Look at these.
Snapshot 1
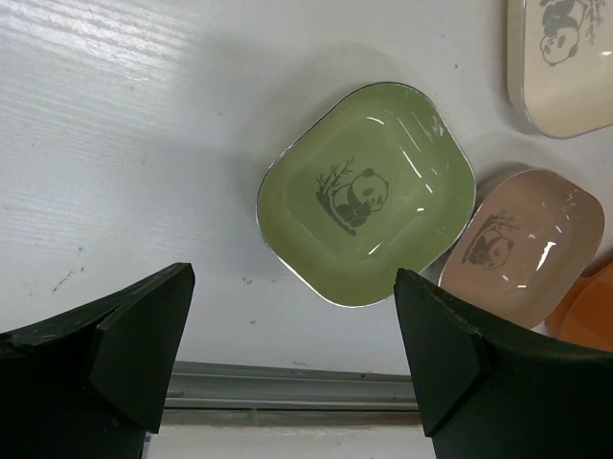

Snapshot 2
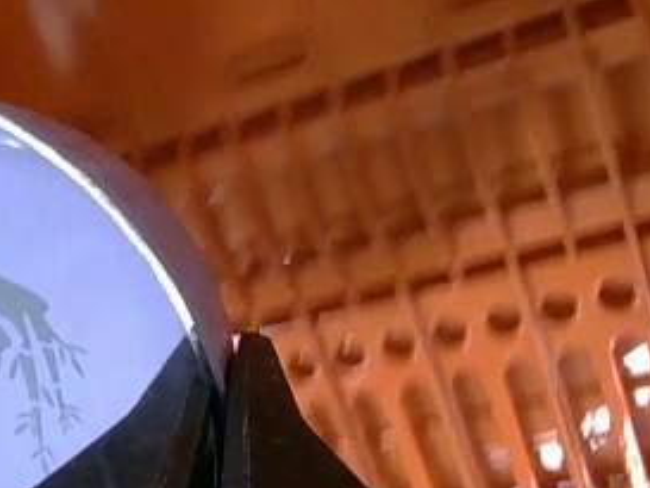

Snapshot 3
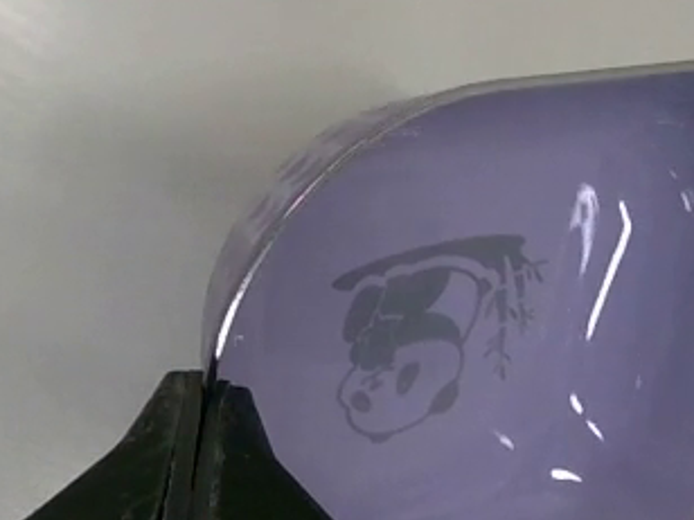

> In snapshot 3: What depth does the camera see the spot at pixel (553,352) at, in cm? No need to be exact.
22 cm
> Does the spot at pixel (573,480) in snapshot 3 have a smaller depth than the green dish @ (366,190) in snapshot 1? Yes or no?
yes
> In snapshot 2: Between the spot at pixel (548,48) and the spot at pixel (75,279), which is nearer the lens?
the spot at pixel (75,279)
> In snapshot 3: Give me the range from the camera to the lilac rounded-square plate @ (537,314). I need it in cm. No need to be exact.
21 cm
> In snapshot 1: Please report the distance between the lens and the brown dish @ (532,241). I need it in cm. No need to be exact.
35 cm
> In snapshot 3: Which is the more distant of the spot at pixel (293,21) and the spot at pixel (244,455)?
the spot at pixel (293,21)
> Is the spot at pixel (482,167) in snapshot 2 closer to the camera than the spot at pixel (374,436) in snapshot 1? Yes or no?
yes
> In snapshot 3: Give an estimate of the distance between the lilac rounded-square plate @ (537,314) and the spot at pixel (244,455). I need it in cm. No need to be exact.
12 cm
